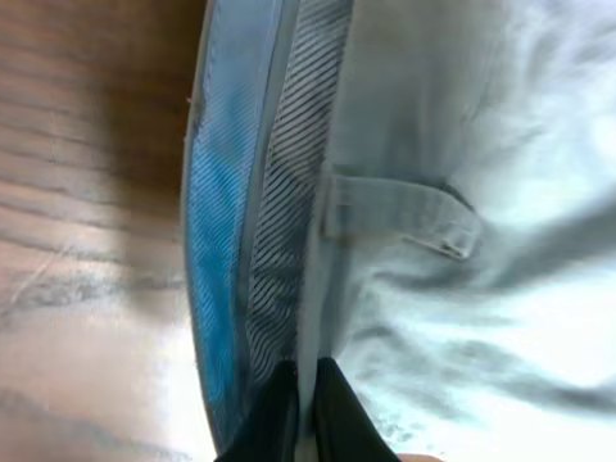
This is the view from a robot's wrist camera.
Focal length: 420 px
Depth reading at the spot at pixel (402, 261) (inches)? 5.2 inches.
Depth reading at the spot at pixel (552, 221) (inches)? 5.6 inches.
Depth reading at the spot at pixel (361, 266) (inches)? 5.1 inches.
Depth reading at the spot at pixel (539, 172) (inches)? 5.4 inches.
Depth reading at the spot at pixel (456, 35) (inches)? 4.7 inches.
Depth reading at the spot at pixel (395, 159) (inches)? 5.0 inches.
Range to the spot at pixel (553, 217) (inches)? 5.6 inches.
